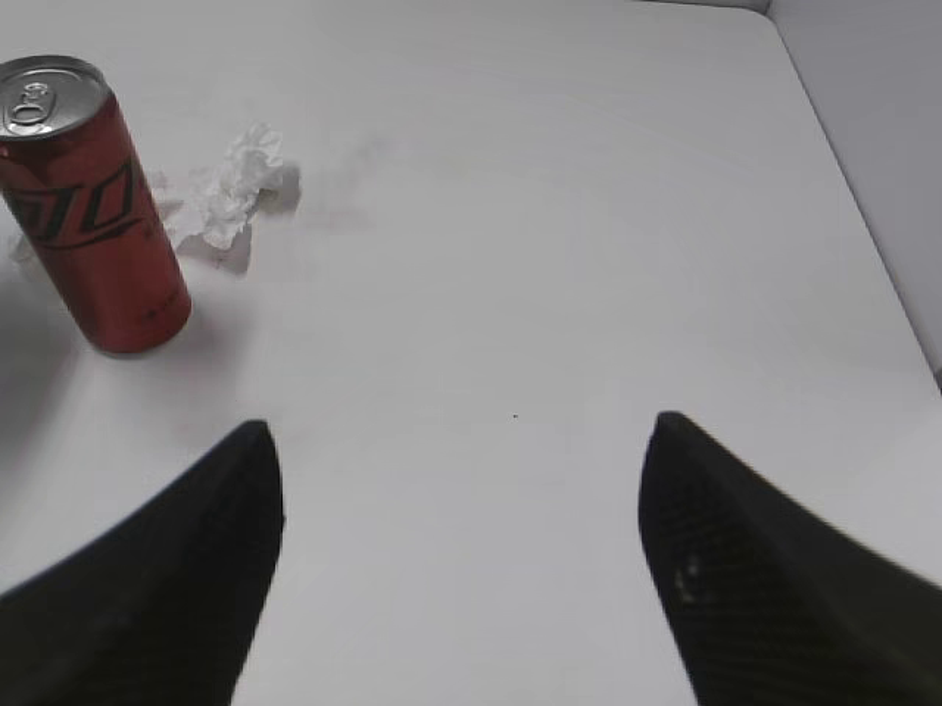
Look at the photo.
What left/right and up/down correction puts the can dead ahead of the jaws? left 153 millimeters, up 5 millimeters
Tell me whether the jaws would still fall short of the can once pushed 100 millimeters along their axis. Reply YES or NO. YES
